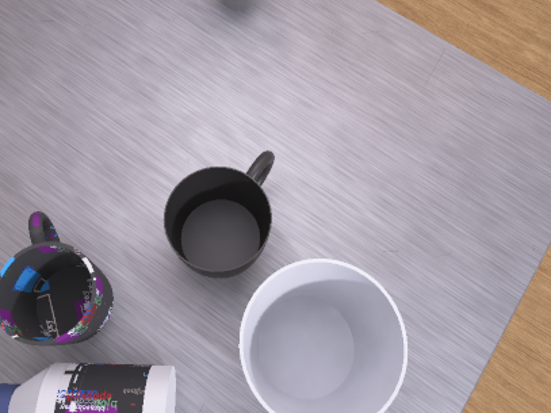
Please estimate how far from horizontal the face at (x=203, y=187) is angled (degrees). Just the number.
85

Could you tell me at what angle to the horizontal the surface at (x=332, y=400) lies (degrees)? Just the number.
78

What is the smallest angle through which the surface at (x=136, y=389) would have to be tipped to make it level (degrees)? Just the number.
30

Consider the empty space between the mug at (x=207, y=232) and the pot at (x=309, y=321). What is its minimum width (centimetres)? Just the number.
2.0

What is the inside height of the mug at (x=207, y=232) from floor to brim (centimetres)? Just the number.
6.7

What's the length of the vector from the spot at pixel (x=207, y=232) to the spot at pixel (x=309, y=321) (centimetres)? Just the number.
11.0

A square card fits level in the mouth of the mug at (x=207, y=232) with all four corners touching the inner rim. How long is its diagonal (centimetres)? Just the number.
7.6

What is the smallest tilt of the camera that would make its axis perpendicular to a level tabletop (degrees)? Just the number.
16

